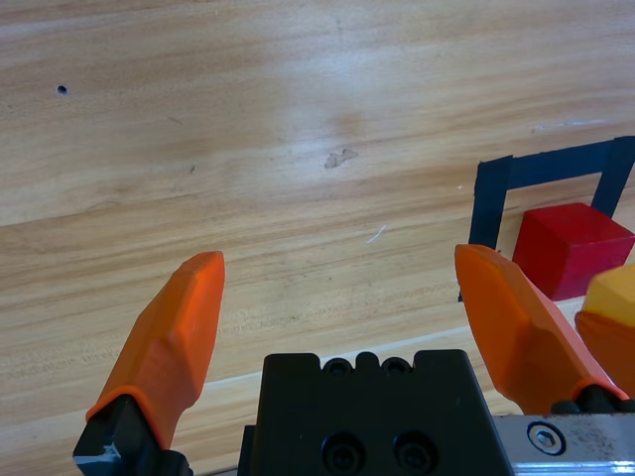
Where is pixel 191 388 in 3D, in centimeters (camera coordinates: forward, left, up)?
(10.3, 3.3, -3.9)

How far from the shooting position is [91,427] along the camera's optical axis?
0.07 meters

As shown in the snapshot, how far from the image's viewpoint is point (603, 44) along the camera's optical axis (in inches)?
7.40

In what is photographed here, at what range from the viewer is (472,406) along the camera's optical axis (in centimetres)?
6.8

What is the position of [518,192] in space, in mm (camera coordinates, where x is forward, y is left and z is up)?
(227, -118, 28)

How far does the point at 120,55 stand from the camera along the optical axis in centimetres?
15.3

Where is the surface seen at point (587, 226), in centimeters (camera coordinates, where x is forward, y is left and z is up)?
(21.6, -15.2, 0.8)

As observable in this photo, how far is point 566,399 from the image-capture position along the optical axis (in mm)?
86

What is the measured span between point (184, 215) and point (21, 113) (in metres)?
0.08

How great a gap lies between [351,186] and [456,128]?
61 mm

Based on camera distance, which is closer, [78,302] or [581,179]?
[78,302]

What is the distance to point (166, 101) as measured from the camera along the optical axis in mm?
165

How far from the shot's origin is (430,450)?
6.3cm

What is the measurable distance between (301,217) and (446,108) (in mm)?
91

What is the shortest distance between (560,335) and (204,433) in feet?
0.92

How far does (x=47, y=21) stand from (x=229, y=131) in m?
0.08

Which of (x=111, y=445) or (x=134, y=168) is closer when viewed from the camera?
(x=111, y=445)

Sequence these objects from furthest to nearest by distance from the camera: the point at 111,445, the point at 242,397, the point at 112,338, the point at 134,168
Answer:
the point at 242,397 → the point at 112,338 → the point at 134,168 → the point at 111,445

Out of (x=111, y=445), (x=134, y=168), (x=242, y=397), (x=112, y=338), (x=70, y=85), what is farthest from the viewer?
(x=242, y=397)

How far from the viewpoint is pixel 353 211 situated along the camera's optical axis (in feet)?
0.70

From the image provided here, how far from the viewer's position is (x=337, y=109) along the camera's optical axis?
181 millimetres

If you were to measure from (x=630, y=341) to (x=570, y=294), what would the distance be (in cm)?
4.8
